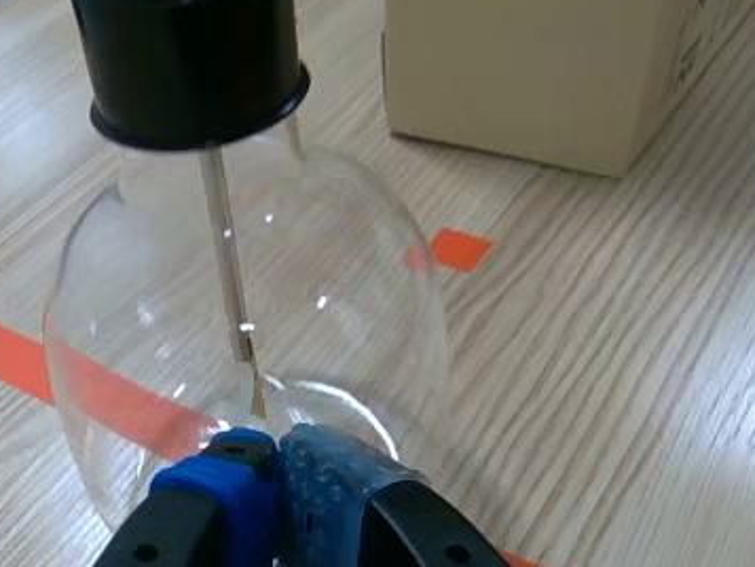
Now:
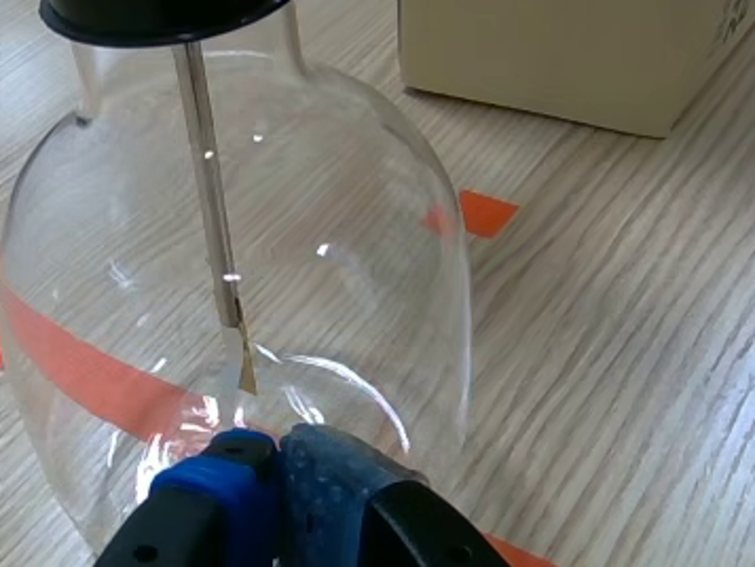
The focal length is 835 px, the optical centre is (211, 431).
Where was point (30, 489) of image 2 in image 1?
[67, 503]
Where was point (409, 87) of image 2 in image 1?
[394, 132]
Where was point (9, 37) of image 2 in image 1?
[26, 81]
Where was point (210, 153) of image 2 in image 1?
[229, 231]
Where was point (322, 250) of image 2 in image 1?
[321, 303]
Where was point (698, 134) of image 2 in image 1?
[654, 173]
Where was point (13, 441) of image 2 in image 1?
[50, 460]
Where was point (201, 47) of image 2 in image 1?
[221, 147]
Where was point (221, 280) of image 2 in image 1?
[237, 327]
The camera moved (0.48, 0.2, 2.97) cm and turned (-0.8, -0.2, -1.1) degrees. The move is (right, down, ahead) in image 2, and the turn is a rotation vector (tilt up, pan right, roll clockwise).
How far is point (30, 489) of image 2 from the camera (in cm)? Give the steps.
Same point in image 1: (67, 503)
Lens distortion: small
Without the rotation = (67, 503) rotated by (0.8, 0.2, 1.1) degrees = (69, 488)
Parallax in x = 69 - 30 = 39 px
Pixels from centre = 69 - 211 = -142 px
Depth = (focal length × move right - pixels from centre × move ahead) / parallax = (835 × 0.48 - (-142) × 2.97) / 39 = (400.8 - (-421.74)) / 39 = 822.54 / 39 = 21.1 cm
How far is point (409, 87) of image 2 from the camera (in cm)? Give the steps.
Same point in image 1: (394, 132)
Lens distortion: small
Without the rotation = (394, 132) rotated by (0.8, 0.2, 1.1) degrees = (404, 122)
Parallax in y = 122 - 87 = 35 px
Pixels from centre = 122 - 431 = -309 px
Depth = (focal length × move down - pixels from centre × move ahead) / parallax = (835 × 0.2 - (-309) × 2.97) / 35 = (167 - (-917.73)) / 35 = 1084.73 / 35 = 31.0 cm
